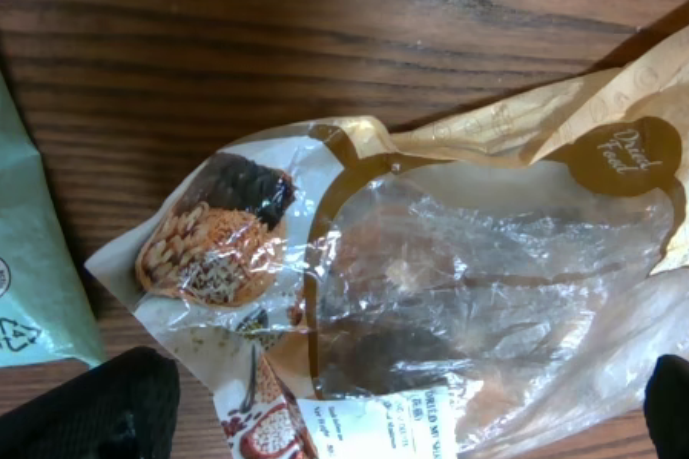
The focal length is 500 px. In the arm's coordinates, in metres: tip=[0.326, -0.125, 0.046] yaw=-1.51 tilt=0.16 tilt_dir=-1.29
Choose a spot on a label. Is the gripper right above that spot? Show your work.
Label: at (385, 435)
Where the gripper would land: (389, 314)
Error right in the image ≈ -0.001 m
Error up in the image ≈ -0.036 m
Image right, in the arm's axes = (cos(yaw), sin(yaw)) = (cos(-1.51), sin(-1.51)) = (0.061, -0.998)
Image up, in the arm's axes = (-sin(yaw), cos(yaw)) = (0.998, 0.061)
Move = error right × image right + error up × image up = -0.001 × (0.061, -0.998) + (-0.036) × (0.998, 0.061) = (-0.036, -0.001) m
Target = tip + move = (0.326, -0.125) + (-0.036, -0.001) = (0.290, -0.126) m
Length of the move = √((-0.036)² + (-0.001)²) = 0.036 m
Lined up (within 0.02 m)? 0.036 ≥ 0.02, so no
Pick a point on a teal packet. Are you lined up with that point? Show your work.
Teal packet: at (0, 301)
Where the gripper would land: (389, 314)
Error right in the image ≈ -0.086 m
Error up in the image ≈ 0.003 m
Image right, in the arm's axes = (cos(yaw), sin(yaw)) = (cos(-1.51), sin(-1.51)) = (0.061, -0.998)
Image up, in the arm's axes = (-sin(yaw), cos(yaw)) = (0.998, 0.061)
Move = error right × image right + error up × image up = -0.086 × (0.061, -0.998) + 0.003 × (0.998, 0.061) = (-0.002, 0.086) m
Target = tip + move = (0.326, -0.125) + (-0.002, 0.086) = (0.324, -0.039) m
Length of the move = √((-0.002)² + 0.086²) = 0.086 m
Lined up (within 0.02 m)? 0.086 ≥ 0.02, so no
